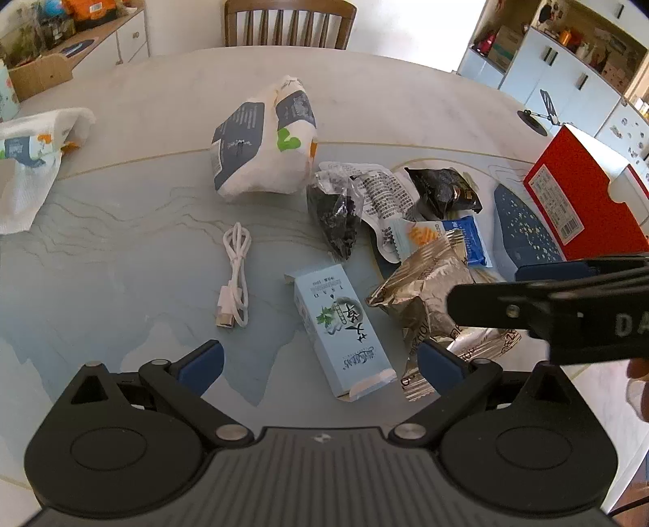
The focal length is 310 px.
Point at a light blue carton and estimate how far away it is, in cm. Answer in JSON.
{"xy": [357, 367], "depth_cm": 15.2}
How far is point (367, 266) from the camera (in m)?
0.22
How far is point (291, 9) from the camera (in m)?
0.77
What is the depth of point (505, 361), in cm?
20.0
